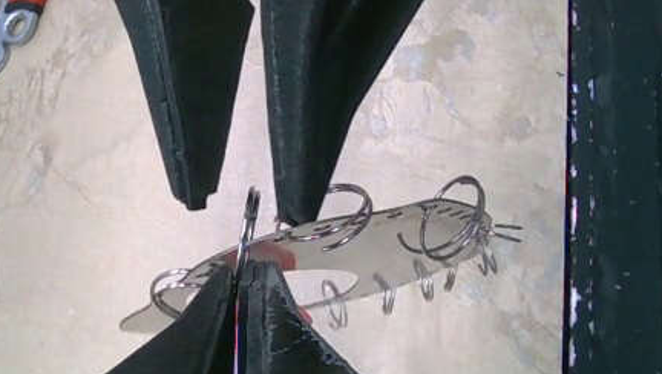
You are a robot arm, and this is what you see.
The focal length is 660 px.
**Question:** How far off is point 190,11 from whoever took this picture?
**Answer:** approximately 13.6cm

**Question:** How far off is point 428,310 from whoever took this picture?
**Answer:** approximately 35.6cm

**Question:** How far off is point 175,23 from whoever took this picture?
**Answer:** approximately 13.1cm

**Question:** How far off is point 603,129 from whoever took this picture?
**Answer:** approximately 35.4cm

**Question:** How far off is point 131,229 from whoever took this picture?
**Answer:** approximately 42.9cm

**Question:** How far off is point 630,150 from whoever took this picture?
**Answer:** approximately 34.6cm

